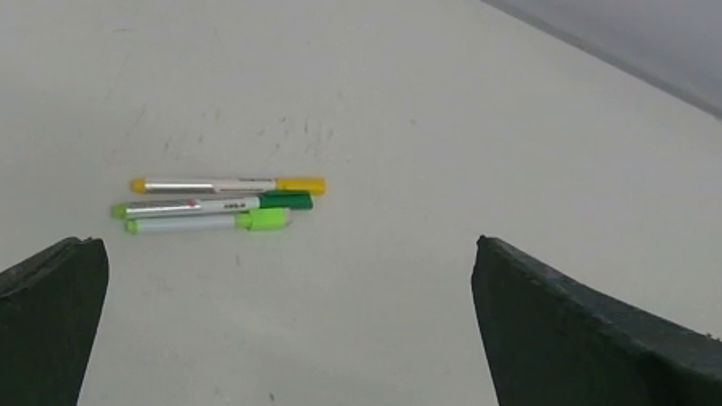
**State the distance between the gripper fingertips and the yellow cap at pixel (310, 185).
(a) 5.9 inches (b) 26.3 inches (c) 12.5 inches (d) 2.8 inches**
(c) 12.5 inches

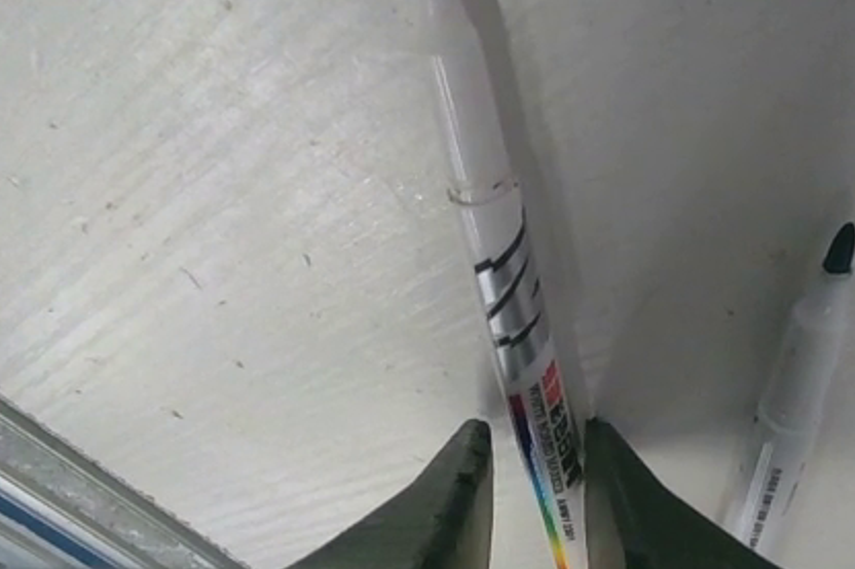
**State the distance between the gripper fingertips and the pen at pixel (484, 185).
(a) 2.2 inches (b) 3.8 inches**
(a) 2.2 inches

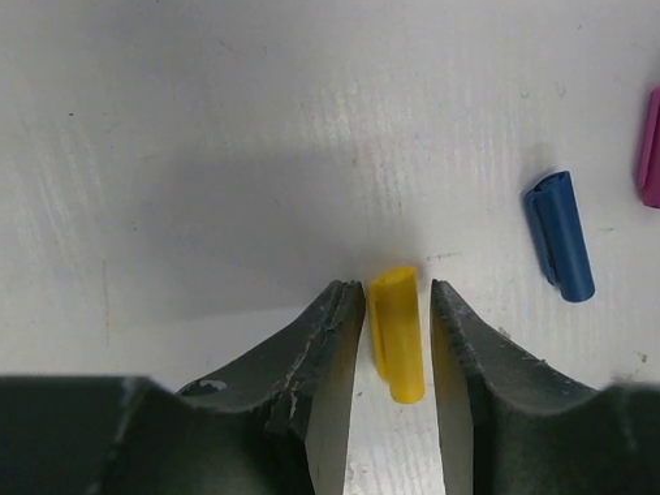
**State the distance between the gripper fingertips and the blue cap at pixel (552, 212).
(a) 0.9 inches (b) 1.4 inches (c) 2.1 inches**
(c) 2.1 inches

